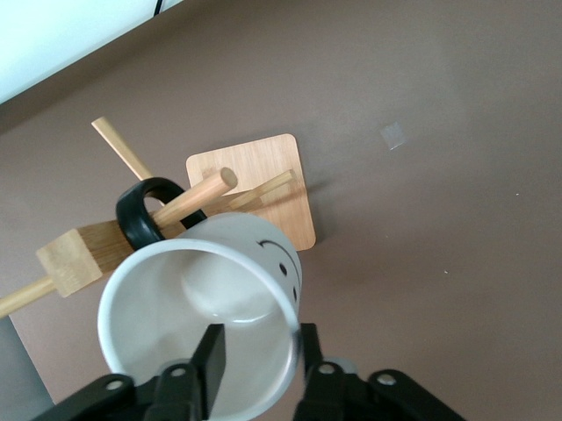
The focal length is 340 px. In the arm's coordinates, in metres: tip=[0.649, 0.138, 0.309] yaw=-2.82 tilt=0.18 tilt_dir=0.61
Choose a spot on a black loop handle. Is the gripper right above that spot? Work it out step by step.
Black loop handle: pixel (141, 231)
Where the gripper would land: (278, 308)
Error right in the picture ≈ -0.057 m
Error up in the picture ≈ 0.055 m
Picture right, in the arm's axes = (cos(yaw), sin(yaw)) = (cos(-2.82), sin(-2.82)) = (-0.949, -0.316)
Picture up, in the arm's axes = (-sin(yaw), cos(yaw)) = (0.316, -0.949)
Move = error right × picture right + error up × picture up = -0.057 × (-0.949, -0.316) + 0.055 × (0.316, -0.949) = (0.071, -0.034) m
New position = tip + move = (0.649, 0.138) + (0.071, -0.034) = (0.720, 0.104) m
Length of the move = √(0.071² + (-0.034)²) = 0.079 m
Lined up (within 0.02 m)? 0.079 ≥ 0.02, so no
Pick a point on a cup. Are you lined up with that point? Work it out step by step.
Cup: pixel (231, 272)
Where the gripper would land: (278, 308)
Error right in the picture ≈ -0.028 m
Error up in the picture ≈ 0.022 m
Picture right, in the arm's axes = (cos(yaw), sin(yaw)) = (cos(-2.82), sin(-2.82)) = (-0.949, -0.316)
Picture up, in the arm's axes = (-sin(yaw), cos(yaw)) = (0.316, -0.949)
Move = error right × picture right + error up × picture up = -0.028 × (-0.949, -0.316) + 0.022 × (0.316, -0.949) = (0.034, -0.012) m
New position = tip + move = (0.649, 0.138) + (0.034, -0.012) = (0.683, 0.126) m
Length of the move = √(0.034² + (-0.012)²) = 0.036 m
Lined up (within 0.02 m)? 0.036 ≥ 0.02, so no
